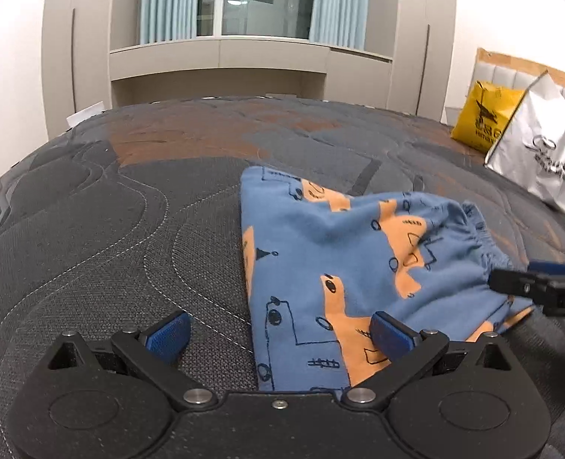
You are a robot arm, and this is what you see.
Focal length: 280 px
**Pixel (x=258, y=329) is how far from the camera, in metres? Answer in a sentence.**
It's roughly 0.13 m from the lens.

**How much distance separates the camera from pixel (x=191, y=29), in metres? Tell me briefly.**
1.52 m or so.

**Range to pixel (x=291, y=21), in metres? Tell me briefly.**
Somewhere near 1.87 m.

